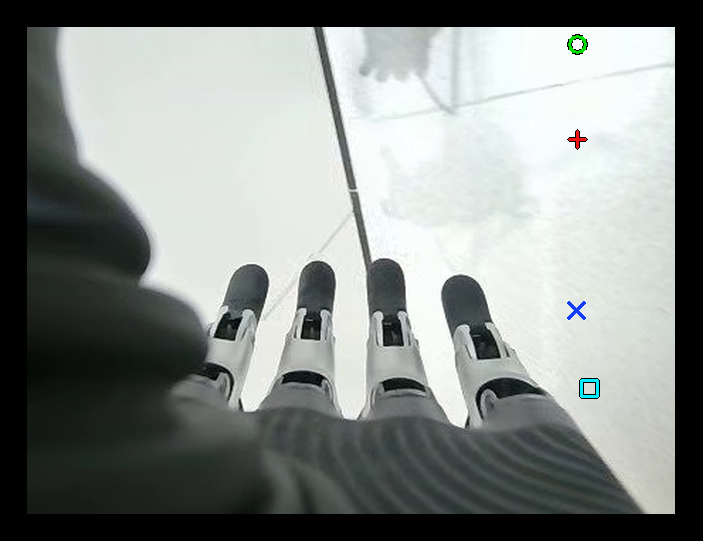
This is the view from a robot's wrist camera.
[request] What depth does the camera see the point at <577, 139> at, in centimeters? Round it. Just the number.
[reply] 52
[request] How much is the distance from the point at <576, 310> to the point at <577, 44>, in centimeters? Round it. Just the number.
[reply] 32
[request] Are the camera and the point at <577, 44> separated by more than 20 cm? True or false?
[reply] true
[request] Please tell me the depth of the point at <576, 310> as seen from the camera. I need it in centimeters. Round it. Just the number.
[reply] 59
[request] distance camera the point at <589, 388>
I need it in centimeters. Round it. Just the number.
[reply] 62
